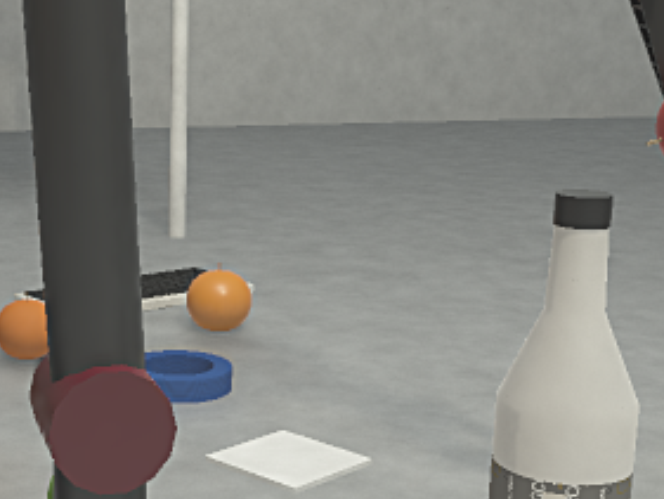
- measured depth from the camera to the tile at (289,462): 3.7 ft.
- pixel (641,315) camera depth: 5.8 ft.
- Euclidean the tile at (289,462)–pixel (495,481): 1.4 ft.
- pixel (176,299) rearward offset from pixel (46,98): 3.1 ft.
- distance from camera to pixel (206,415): 4.2 ft.
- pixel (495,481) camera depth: 2.5 ft.
